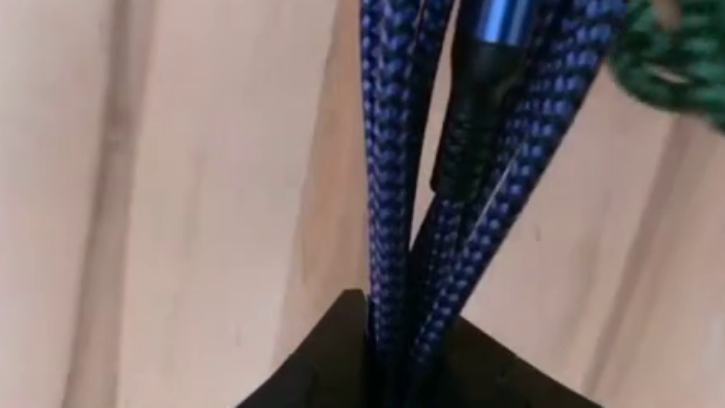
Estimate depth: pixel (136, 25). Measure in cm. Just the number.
13.0
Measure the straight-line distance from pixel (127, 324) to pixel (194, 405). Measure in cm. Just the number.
3.0
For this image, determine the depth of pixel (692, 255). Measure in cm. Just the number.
15.3
